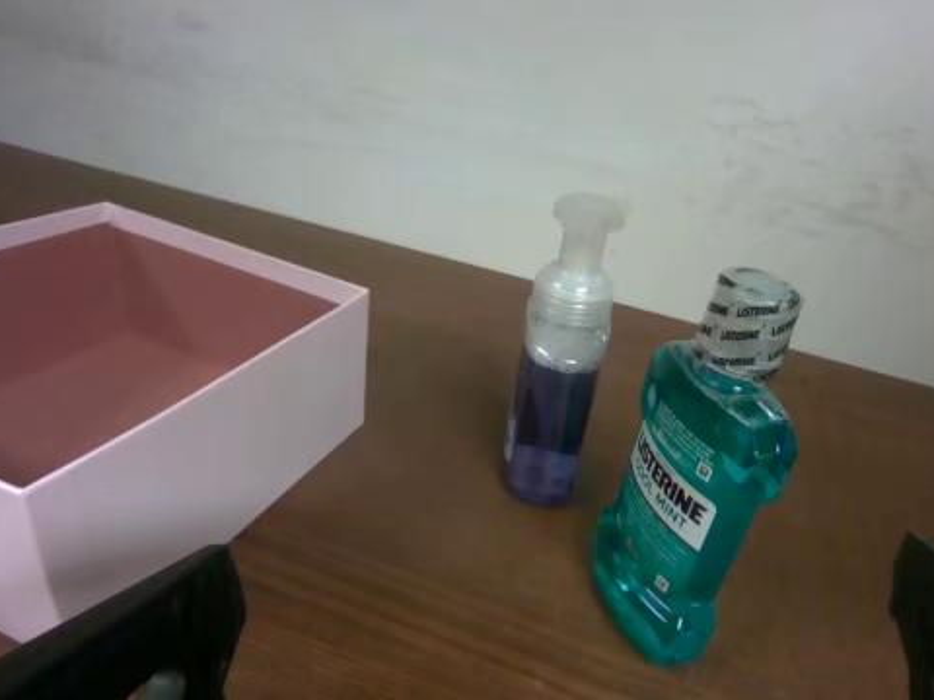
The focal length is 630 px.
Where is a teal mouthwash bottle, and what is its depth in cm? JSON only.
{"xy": [713, 457], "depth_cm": 23.0}
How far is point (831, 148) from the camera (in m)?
0.527
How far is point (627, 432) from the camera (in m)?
0.437
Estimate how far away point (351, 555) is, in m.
0.305
